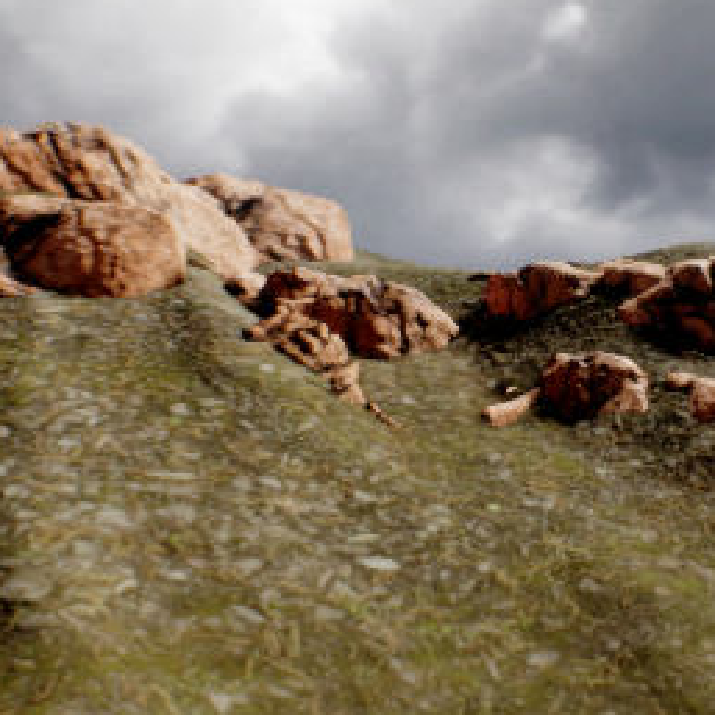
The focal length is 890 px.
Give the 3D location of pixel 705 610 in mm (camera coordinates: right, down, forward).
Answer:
(13053, 9584, 31970)

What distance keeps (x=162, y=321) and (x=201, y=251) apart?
30.1 meters

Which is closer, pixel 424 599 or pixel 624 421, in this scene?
pixel 424 599

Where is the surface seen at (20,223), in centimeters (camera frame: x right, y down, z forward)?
(-1935, -824, 5977)

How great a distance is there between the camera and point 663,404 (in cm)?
4679

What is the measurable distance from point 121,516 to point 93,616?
617 cm

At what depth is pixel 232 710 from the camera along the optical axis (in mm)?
28208

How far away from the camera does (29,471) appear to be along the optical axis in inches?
1535

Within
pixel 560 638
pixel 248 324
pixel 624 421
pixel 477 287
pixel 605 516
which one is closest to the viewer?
pixel 560 638

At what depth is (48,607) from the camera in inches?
1222

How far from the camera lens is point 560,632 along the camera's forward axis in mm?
31962

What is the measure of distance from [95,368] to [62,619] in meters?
19.1

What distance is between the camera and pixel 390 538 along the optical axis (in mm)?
38056

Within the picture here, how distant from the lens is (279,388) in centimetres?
4810

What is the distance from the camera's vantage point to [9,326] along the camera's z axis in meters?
51.5

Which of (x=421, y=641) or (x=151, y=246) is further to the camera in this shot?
(x=151, y=246)

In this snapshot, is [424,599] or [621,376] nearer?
[424,599]

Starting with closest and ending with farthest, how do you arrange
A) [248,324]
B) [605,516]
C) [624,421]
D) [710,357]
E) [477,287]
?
1. [605,516]
2. [624,421]
3. [710,357]
4. [248,324]
5. [477,287]

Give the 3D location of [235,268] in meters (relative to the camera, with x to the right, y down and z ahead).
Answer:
(-9.73, -7.85, 81.77)

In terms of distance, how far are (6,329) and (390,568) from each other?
84.8 ft

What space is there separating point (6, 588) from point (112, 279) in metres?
27.3

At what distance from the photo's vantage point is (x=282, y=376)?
1935 inches

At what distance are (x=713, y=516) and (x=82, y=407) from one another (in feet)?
94.5
